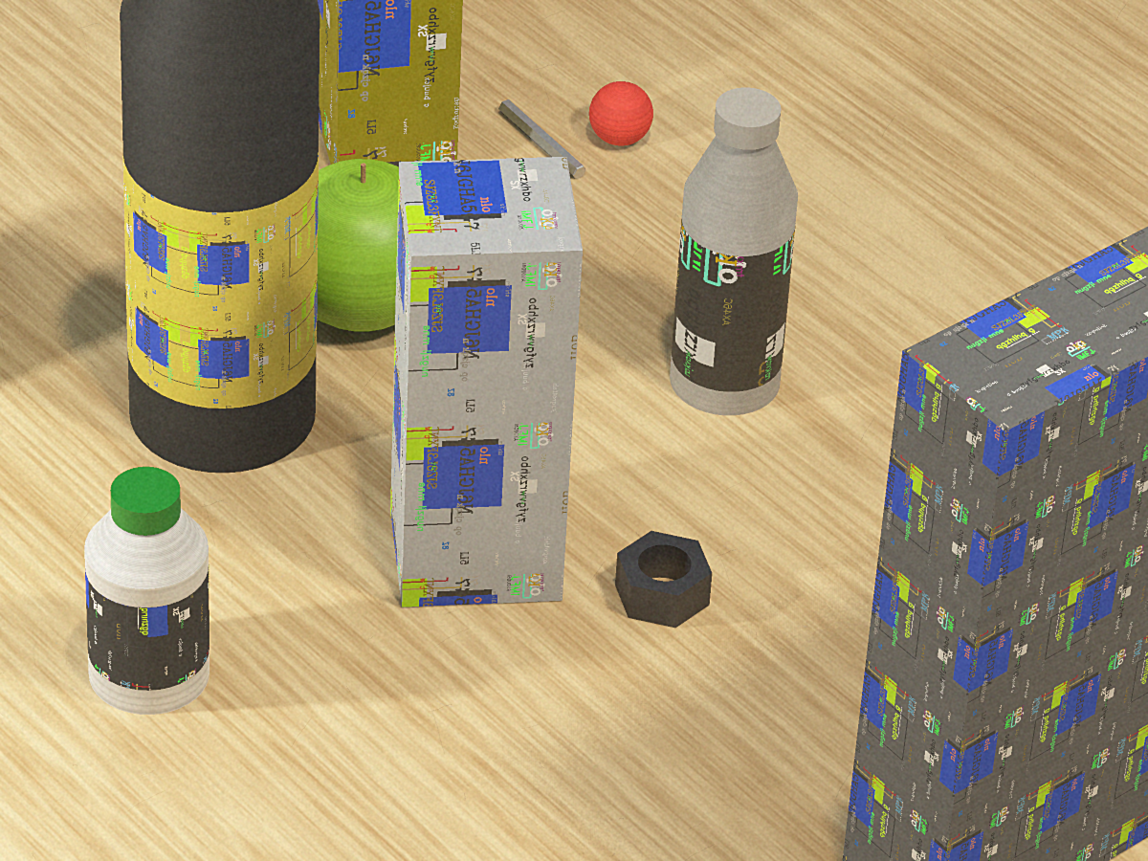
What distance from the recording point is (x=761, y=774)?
6.762 feet

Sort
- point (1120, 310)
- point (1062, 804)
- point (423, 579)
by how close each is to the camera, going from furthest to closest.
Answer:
point (423, 579) → point (1062, 804) → point (1120, 310)

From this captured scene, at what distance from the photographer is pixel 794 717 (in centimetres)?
208.9

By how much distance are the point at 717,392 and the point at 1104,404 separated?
0.436 meters

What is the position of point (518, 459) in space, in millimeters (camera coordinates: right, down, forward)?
(-25, 13, 2078)

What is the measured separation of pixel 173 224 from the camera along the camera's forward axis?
2.102m

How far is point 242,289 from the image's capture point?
2.123m

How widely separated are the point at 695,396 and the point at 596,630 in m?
0.163

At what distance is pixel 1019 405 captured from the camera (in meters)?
1.793

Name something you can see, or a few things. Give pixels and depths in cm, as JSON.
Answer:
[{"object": "nut", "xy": [663, 563], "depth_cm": 214.8}, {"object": "bottle", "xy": [735, 262], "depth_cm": 217.9}]

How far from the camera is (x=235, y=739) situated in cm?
206.3

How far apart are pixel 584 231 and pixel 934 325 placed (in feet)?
0.599

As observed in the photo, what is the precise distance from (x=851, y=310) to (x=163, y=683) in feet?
1.421

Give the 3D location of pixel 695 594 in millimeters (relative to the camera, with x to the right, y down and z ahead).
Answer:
(55, 74, 2126)

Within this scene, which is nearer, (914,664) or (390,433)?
(914,664)

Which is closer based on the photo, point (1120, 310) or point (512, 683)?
point (1120, 310)

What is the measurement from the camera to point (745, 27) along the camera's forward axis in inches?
97.50

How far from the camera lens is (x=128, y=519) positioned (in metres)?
2.014
